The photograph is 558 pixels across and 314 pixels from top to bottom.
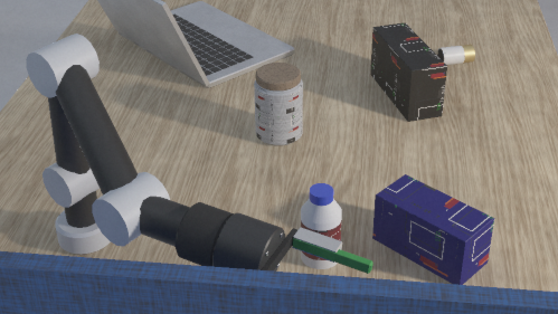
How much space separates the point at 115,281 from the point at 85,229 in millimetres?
410

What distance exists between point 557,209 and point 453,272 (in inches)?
9.06

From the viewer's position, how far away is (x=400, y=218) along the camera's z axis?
41.29 inches

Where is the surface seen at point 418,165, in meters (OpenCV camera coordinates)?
(0.212, 0.013, 1.247)

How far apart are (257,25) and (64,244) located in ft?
2.446

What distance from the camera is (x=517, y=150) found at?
127.9cm

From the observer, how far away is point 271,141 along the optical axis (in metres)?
1.289

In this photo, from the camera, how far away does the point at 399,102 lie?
1371 mm

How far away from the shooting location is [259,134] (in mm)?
1297

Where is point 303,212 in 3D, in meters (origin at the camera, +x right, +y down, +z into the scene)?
(0.031, 0.070, 1.030)

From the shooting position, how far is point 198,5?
173.3 centimetres

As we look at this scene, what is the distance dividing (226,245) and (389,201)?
31.1 centimetres

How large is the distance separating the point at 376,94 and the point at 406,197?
40.4cm

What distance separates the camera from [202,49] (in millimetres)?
1555

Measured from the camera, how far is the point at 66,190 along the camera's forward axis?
1.025 m

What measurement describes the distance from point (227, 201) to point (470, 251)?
1.168ft

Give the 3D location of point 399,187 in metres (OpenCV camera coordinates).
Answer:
(0.158, 0.039, 1.077)

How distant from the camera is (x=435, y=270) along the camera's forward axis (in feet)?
3.424
